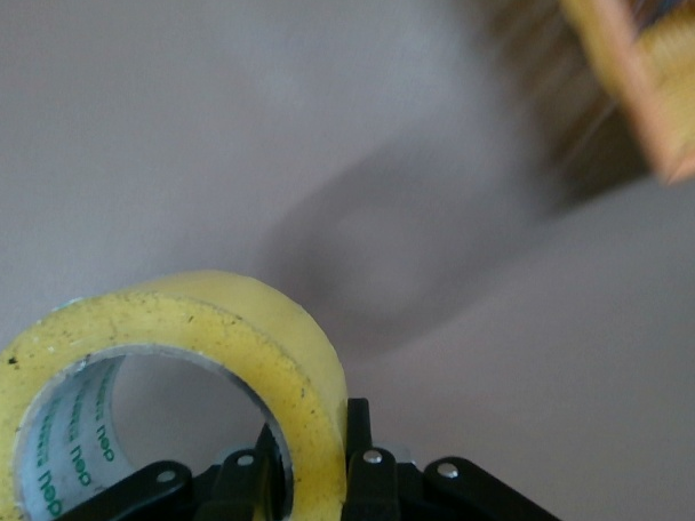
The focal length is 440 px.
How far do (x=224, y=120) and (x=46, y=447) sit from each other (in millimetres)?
185

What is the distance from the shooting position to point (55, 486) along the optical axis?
129mm

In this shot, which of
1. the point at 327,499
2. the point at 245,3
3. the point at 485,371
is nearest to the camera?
the point at 327,499

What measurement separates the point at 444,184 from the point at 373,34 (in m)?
0.092

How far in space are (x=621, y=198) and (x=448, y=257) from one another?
0.107m

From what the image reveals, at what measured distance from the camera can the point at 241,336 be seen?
0.113 m

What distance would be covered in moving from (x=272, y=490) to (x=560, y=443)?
24.4 cm

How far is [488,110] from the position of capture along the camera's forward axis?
0.247 meters

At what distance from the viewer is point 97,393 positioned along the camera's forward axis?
0.150m

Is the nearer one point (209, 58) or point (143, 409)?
point (209, 58)

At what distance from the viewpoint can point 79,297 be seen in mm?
271

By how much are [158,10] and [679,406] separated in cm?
40.1

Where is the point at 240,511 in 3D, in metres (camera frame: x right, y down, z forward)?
(-0.022, 0.051, 0.089)

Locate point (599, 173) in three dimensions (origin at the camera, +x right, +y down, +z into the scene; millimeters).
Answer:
(147, -51, 255)

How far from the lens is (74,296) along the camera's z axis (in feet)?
0.889

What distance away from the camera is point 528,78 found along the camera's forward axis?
0.242m

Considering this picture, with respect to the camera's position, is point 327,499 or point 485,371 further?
point 485,371

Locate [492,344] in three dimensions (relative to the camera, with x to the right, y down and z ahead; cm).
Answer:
(9.2, 5.3, 28.0)

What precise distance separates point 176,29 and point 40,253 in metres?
0.155

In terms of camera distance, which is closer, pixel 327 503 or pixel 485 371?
pixel 327 503

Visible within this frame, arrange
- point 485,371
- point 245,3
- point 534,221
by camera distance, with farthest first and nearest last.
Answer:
point 485,371 → point 534,221 → point 245,3

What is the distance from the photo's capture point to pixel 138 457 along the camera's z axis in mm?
296

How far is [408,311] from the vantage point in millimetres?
276
